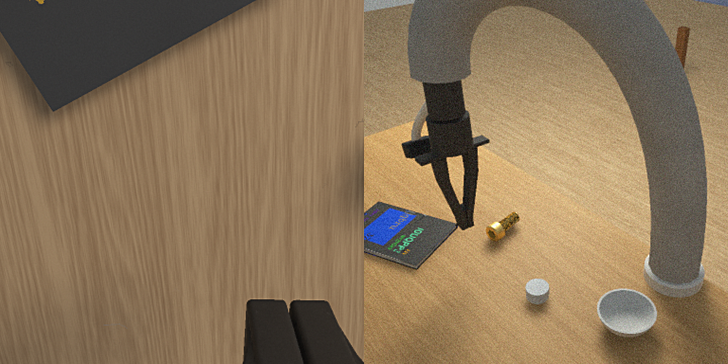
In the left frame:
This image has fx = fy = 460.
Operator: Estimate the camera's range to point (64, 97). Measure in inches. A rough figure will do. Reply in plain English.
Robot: The distance between the lens and point (64, 97) is 6in.
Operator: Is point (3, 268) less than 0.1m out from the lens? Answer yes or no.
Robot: no
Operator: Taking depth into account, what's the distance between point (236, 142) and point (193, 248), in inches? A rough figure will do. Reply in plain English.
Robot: As the crow flies, point (236, 142) to point (193, 248) is 2in.
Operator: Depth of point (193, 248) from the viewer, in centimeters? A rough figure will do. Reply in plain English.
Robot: Point (193, 248) sits 19cm from the camera.
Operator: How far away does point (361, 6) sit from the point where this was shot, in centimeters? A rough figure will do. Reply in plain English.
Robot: Point (361, 6) sits 16cm from the camera.
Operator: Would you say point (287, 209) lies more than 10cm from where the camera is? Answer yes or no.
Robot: yes
